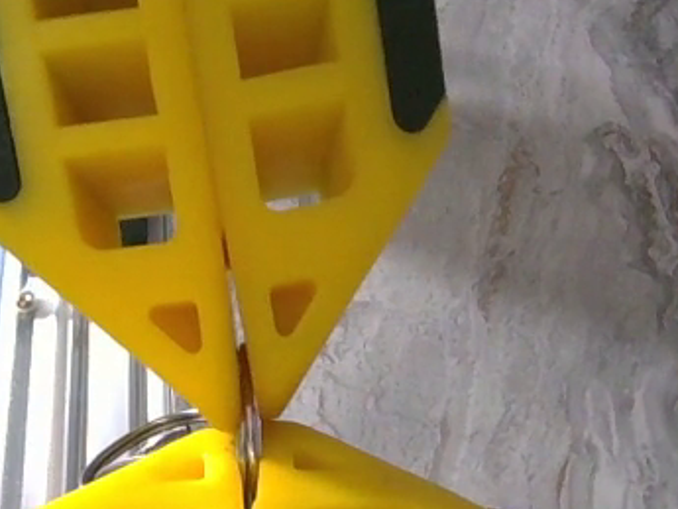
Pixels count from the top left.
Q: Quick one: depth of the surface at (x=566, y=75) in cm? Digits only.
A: 51.0
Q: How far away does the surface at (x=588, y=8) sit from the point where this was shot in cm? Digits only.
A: 54.1
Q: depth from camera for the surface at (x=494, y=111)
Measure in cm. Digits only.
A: 49.0
